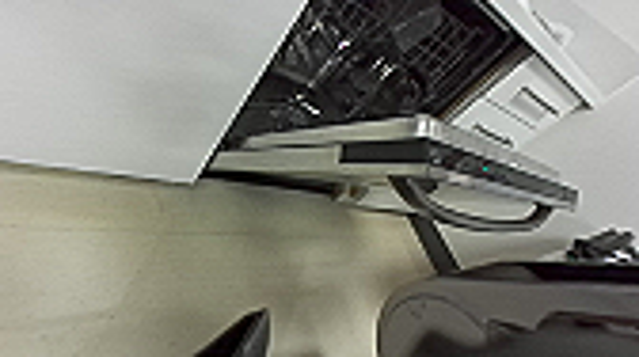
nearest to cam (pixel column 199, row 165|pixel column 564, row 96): Pixel column 199, row 165
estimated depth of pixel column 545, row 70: 100.6 cm
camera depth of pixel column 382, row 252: 146.8 cm
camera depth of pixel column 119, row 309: 76.4 cm
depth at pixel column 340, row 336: 107.3 cm
